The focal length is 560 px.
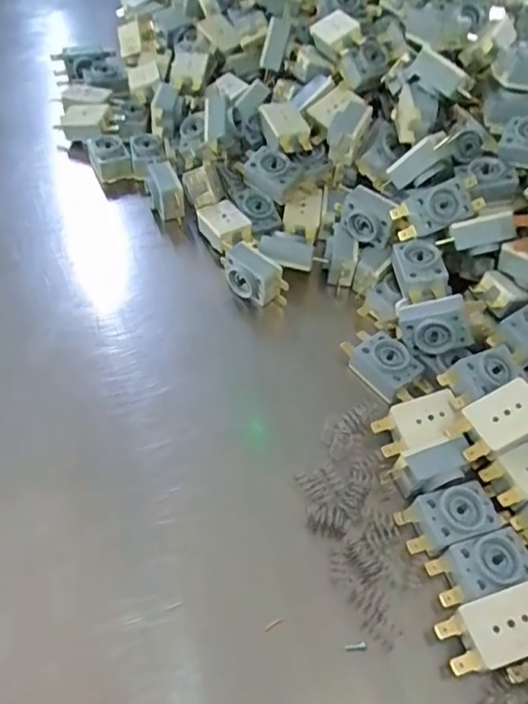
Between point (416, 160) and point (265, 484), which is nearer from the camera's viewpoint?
point (265, 484)

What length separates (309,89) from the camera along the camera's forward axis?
0.453 meters

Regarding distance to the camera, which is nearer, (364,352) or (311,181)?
(364,352)

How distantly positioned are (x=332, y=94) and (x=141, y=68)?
0.671 ft

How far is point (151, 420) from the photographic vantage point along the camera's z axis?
0.318m

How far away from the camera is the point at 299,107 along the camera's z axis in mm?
438

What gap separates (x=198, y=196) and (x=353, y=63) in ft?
0.542

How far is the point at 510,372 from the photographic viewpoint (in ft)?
1.020

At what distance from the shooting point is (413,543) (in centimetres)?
27.7

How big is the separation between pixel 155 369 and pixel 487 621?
21.9 cm

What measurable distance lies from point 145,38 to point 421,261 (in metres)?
0.472

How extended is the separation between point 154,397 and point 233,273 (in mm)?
103

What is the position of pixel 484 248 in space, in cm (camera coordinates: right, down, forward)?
(14.1, -6.6, 35.6)

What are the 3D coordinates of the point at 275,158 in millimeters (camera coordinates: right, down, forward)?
(8, -143, 413)

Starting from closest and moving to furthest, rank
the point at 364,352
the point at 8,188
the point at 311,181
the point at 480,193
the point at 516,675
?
the point at 516,675, the point at 364,352, the point at 480,193, the point at 311,181, the point at 8,188

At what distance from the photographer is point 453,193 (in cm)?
35.7

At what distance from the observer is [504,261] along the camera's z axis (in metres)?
0.355

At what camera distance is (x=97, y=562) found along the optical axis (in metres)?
0.280

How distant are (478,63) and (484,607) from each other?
356 mm

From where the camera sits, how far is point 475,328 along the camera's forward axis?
330 millimetres

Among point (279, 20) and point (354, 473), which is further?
point (279, 20)

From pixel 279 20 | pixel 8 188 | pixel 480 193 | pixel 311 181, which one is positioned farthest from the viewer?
pixel 8 188

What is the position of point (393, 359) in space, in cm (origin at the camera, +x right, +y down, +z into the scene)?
(7.8, 0.4, 33.6)
